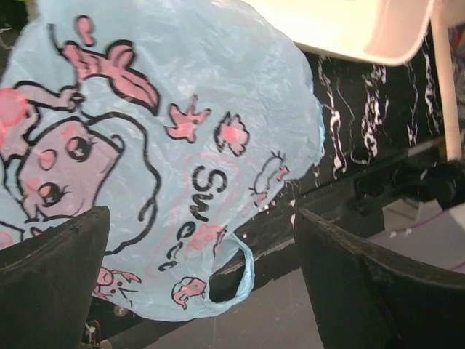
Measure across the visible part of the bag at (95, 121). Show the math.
True size ≈ 28.6 cm
Opposite edges: (1, 80), (270, 199)
Size in pixels = √((270 − 1)² + (199 − 80)²) = 294 px
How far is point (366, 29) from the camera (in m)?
0.507
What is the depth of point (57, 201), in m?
0.275
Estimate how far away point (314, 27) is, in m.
0.477
